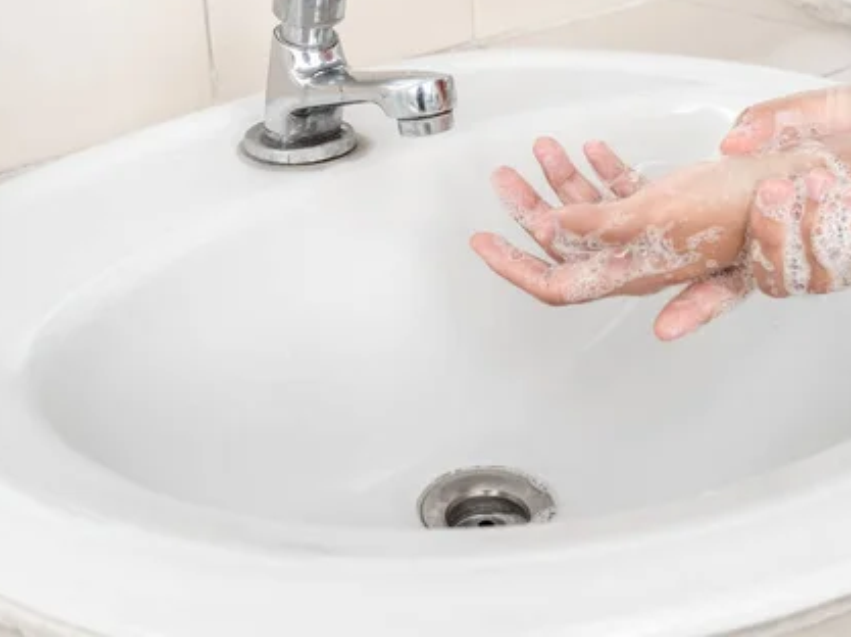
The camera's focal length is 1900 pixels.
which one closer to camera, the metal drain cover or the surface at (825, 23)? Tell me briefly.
Looks like the metal drain cover.
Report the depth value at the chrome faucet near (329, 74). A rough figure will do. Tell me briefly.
About 0.86 meters.
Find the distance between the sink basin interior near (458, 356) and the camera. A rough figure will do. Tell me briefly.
Close to 0.92 meters.
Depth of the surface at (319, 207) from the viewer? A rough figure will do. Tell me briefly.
Roughly 0.88 meters.
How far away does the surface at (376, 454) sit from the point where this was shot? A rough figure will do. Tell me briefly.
It's 0.88 meters away.
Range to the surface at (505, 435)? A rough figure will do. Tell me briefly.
0.91 meters, roughly.
